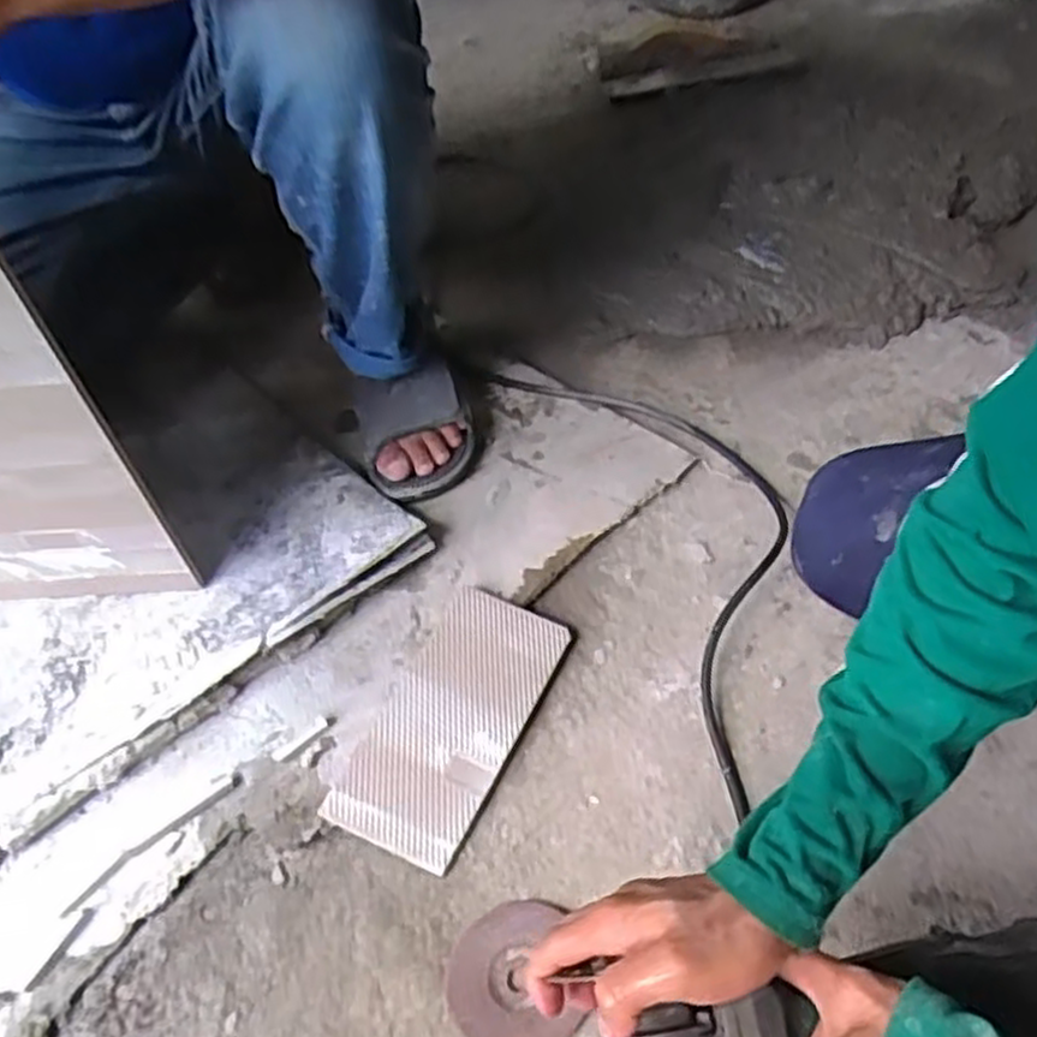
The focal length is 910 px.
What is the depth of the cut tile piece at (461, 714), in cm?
72.9
